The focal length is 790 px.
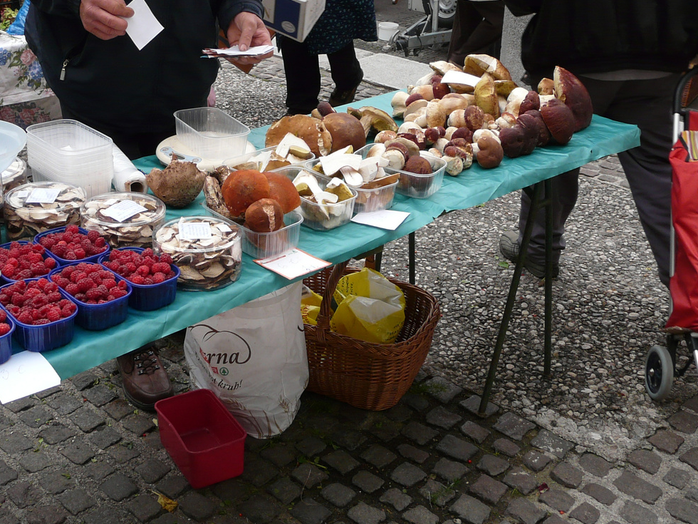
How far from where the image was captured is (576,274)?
4.09 meters

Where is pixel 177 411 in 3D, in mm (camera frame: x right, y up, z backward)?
(-591, -512, -2725)

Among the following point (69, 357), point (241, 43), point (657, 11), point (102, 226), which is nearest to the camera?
point (69, 357)

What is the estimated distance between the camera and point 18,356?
1632 millimetres

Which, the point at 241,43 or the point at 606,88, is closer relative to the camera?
the point at 241,43

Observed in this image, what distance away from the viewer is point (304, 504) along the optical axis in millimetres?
2629

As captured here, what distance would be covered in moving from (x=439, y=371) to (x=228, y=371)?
1.03m

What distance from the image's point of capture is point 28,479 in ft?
8.65

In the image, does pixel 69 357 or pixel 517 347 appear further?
pixel 517 347

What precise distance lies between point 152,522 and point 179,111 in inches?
51.4

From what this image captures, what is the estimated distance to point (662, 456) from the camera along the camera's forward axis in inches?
116

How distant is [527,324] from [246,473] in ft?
5.08

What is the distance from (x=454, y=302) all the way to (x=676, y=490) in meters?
1.31

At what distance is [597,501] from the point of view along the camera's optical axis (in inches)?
107

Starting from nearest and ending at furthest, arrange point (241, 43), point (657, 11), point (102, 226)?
point (102, 226)
point (241, 43)
point (657, 11)

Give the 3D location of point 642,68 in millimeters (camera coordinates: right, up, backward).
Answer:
(1158, 771, -3193)

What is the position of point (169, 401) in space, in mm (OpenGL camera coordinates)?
(-614, -475, -2701)

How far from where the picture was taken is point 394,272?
4.04 metres

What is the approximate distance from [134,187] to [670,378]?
213cm

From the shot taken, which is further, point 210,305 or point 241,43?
point 241,43

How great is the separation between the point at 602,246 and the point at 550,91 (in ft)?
5.20

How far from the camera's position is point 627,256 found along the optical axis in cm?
428

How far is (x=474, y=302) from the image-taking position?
383cm
